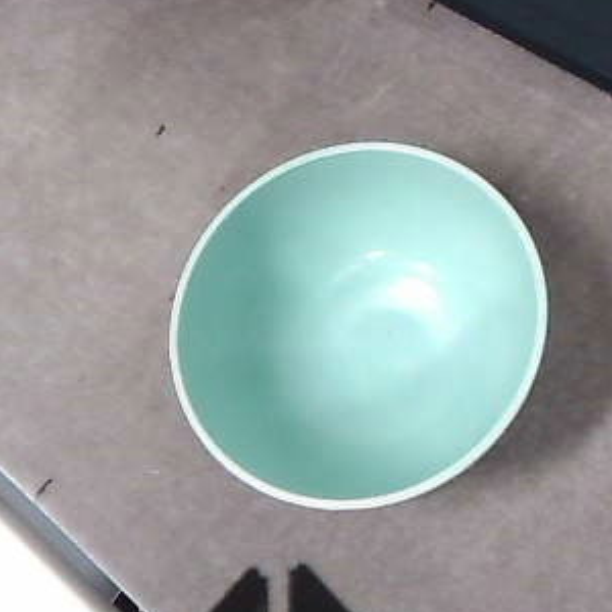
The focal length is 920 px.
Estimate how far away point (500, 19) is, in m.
0.35
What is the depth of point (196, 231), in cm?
37.7
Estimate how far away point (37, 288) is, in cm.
39.3
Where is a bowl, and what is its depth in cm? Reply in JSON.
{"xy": [360, 313], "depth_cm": 34.2}
